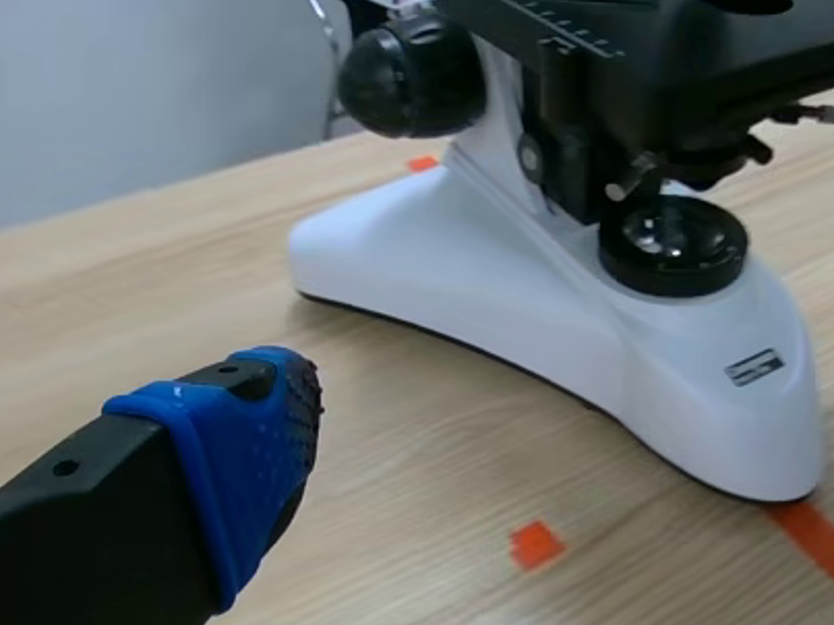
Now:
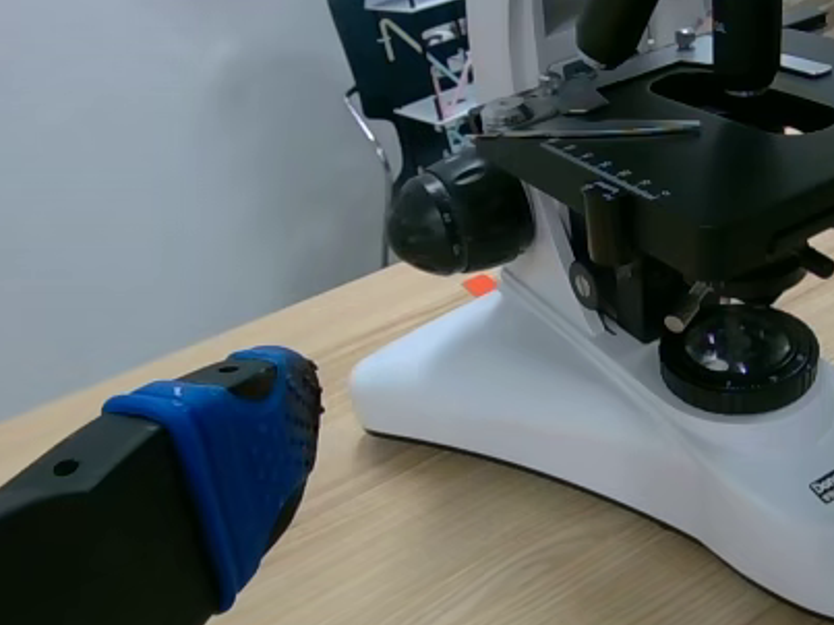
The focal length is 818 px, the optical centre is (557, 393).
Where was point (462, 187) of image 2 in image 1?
[417, 46]
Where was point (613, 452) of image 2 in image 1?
[544, 327]
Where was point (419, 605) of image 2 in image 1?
[342, 460]
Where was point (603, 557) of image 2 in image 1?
[525, 429]
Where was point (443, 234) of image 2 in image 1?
[394, 93]
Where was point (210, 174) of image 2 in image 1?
[142, 34]
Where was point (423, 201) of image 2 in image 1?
[376, 56]
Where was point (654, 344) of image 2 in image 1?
[594, 227]
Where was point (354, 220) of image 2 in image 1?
[295, 103]
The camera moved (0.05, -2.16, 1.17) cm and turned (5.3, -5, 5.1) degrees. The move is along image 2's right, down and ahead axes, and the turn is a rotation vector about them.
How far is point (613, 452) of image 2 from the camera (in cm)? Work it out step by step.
Match in image 1: (544, 327)
Lens distortion: small
With the camera's turn undone = (544, 327) rotated by (-5.3, 5, -5.1) degrees = (613, 401)
Shift in y = 401 - 452 = -51 px
Pixels from centre = 401 - 393 = 8 px
Depth = (focal length · move down - pixels from centre · move ahead) / shift = (818 · (-2.16) - 8 · 1.17) / (-51) = (-1766.88 - 9.36) / (-51) = -1776.24 / (-51) = 34.8 cm
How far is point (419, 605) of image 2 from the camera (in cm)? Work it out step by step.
Match in image 1: (342, 460)
Lens distortion: small
With the camera's turn undone = (342, 460) rotated by (-5.3, 5, -5.1) degrees = (425, 551)
Shift in y = 551 - 605 = -54 px
Pixels from centre = 551 - 393 = 158 px
Depth = (focal length · move down - pixels from centre · move ahead) / shift = (818 · (-2.16) - 158 · 1.17) / (-54) = (-1766.88 - 184.86) / (-54) = -1951.74 / (-54) = 36.1 cm
